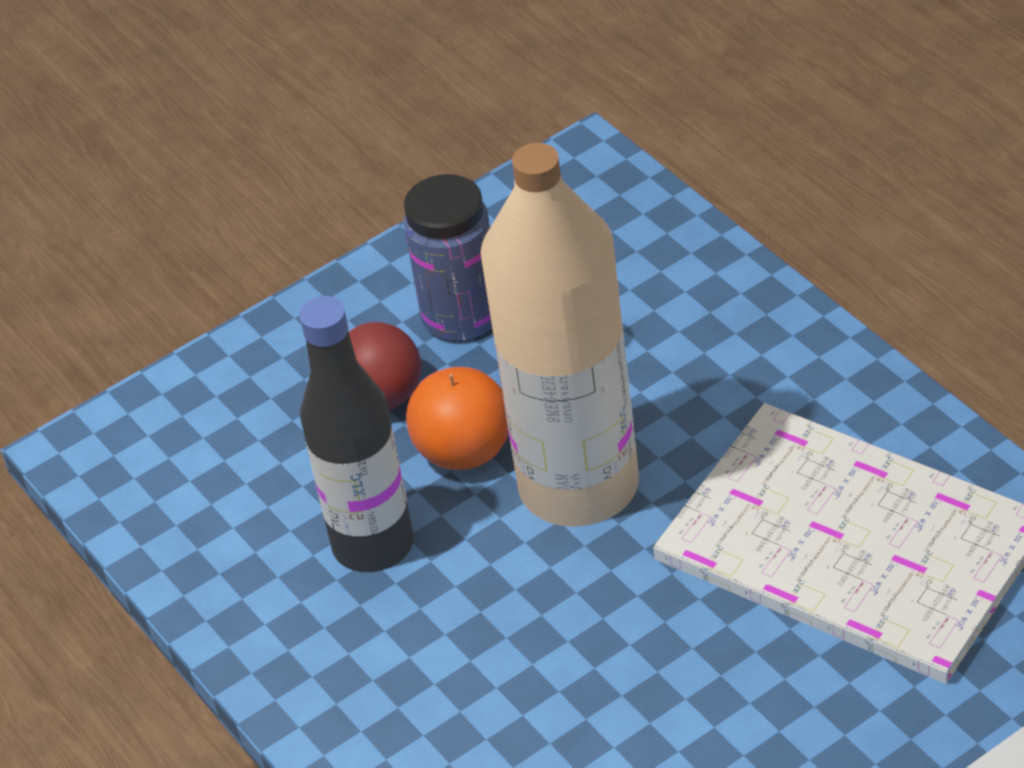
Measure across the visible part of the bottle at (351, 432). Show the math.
Physical span ≈ 6.0 cm
Edge pixels: (306, 443), (391, 424)
Span in the image = √((391 - 306)² + (443 - 424)²) = 87 px
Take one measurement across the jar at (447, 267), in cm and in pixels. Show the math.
Physical span ≈ 13.0 cm
Edge pixels: (445, 174), (449, 339)
Span in the image = √((449 - 445)² + (339 - 174)²) = 165 px
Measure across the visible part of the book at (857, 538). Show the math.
Physical span ≈ 23.0 cm
Edge pixels: (708, 475), (1000, 600)
Span in the image = √((1000 - 708)² + (600 - 475)²) = 318 px
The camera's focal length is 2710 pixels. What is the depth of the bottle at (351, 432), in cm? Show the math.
Distance from the camera = focal length × physical span / span in the image = 2710 × 6.0 / 87 = 186.9 cm
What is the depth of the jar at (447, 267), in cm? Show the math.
Distance from the camera = focal length × physical span / span in the image = 2710 × 13.0 / 165 = 213.5 cm
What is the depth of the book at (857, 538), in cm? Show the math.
Distance from the camera = focal length × physical span / span in the image = 2710 × 23.0 / 318 = 196.0 cm
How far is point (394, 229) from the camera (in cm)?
216.4
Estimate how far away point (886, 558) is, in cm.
185.9
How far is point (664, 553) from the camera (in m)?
1.886
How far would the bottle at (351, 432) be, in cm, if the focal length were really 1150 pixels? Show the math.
Distance from the camera = focal length × physical span / span in the image = 1150 × 6.0 / 87 = 79.3 cm
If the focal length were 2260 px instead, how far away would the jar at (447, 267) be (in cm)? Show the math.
Distance from the camera = focal length × physical span / span in the image = 2260 × 13.0 / 165 = 178.1 cm
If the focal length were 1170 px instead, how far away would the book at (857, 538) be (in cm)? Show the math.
Distance from the camera = focal length × physical span / span in the image = 1170 × 23.0 / 318 = 84.6 cm
